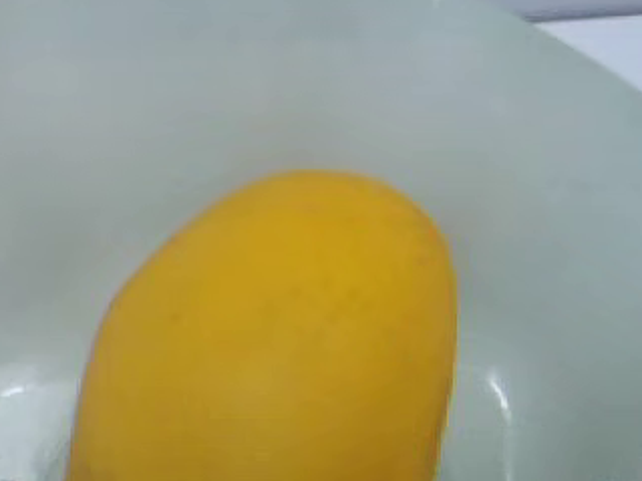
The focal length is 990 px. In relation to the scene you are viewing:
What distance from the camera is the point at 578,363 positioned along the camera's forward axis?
0.191 m

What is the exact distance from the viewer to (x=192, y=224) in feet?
0.601

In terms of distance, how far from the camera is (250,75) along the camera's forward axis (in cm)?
18.7

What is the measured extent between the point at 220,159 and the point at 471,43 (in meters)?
0.052

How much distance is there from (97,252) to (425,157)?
67 millimetres

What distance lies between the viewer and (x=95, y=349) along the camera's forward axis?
172 millimetres

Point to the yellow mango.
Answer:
(266, 453)

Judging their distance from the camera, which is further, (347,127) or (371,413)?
(347,127)

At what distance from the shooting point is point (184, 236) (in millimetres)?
176

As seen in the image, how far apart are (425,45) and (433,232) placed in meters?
0.035

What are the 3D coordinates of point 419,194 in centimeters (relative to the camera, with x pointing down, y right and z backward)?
(-0.9, 1.9, -19.2)

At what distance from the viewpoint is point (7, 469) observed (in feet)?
0.631

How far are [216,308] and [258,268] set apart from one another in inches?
0.40

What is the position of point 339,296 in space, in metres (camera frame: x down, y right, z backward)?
(0.010, 0.003, -0.166)

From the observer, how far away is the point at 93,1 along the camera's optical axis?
18.4cm

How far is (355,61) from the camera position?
18.9 centimetres

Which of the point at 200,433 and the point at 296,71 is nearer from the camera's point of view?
the point at 200,433
